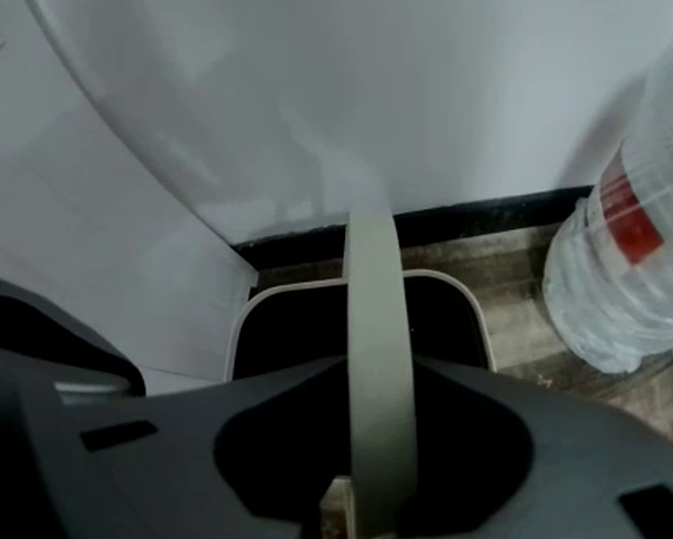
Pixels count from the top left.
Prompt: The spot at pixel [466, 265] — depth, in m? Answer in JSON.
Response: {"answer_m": 0.394}

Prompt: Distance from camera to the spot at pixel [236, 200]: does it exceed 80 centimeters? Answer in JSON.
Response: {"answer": false}

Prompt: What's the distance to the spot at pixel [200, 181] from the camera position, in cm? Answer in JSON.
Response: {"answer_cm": 31.1}

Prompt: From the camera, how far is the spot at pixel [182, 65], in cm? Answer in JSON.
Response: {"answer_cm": 17.0}

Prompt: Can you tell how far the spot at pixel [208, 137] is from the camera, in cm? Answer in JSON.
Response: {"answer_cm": 24.9}

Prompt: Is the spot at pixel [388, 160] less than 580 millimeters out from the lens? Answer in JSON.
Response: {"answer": true}

